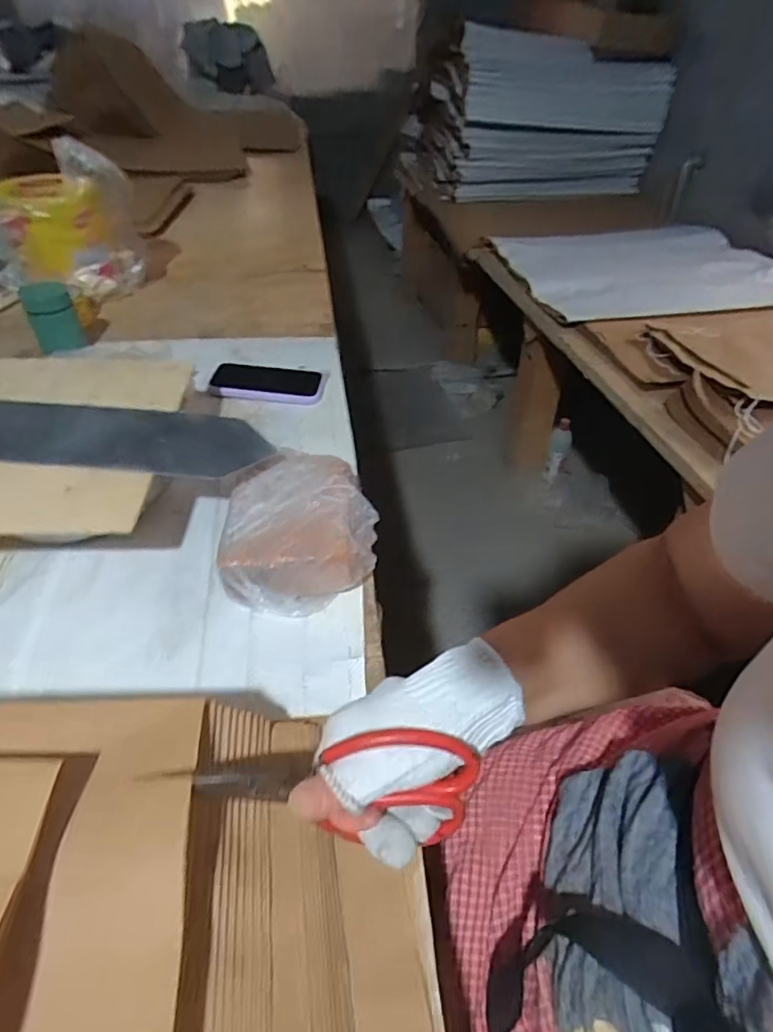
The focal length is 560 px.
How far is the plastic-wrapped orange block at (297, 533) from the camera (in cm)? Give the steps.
Edges: (297, 451), (297, 616)
Real size across the view ≈ 15.6 cm
Apparent size = 616 - 451 = 165 px
Depth = focal length · real size / apparent size = 560 · 15.6 / 165 = 52.9 cm
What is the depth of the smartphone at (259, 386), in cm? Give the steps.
Edges: (210, 378), (323, 389)
Real size across the view ≈ 15.8 cm
Apparent size = √((323 - 210)² + (389 - 378)²) = 114 px
Depth = focal length · real size / apparent size = 560 · 15.8 / 114 = 77.6 cm
